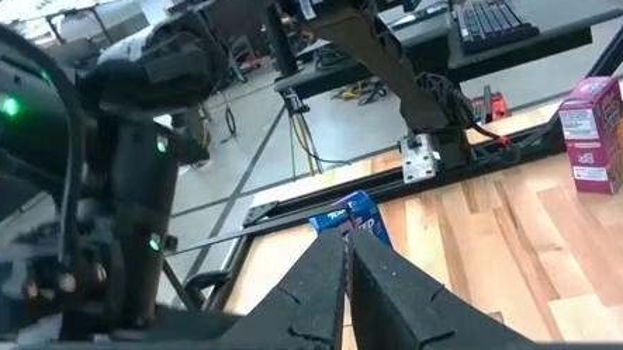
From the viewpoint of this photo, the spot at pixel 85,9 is 489.6 centimeters away.
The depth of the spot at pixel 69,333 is 22.7 centimeters.
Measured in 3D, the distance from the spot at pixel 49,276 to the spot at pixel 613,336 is 43.2 centimeters.
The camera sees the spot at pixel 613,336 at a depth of 39.3 centimeters.
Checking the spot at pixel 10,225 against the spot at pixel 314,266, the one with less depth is the spot at pixel 314,266.
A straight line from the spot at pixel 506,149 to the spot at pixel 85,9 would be 534.6 centimeters long.
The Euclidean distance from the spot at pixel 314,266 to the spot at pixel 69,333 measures 19.9 centimeters.
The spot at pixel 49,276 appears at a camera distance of 19.6 centimeters.
